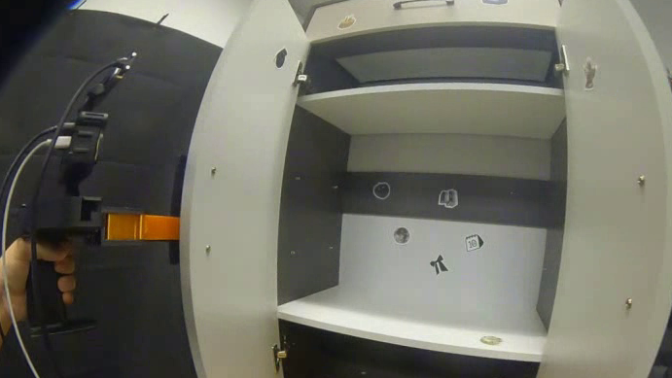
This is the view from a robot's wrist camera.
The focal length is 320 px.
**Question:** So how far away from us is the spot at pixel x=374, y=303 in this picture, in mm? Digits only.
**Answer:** 578

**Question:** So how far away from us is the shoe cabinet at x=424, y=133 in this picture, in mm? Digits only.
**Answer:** 666

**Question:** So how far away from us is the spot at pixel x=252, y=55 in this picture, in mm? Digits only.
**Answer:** 437

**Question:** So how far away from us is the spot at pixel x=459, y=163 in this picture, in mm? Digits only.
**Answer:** 625

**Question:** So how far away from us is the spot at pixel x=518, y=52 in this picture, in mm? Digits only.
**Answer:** 470

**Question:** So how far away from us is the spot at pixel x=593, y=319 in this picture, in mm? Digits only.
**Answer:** 169

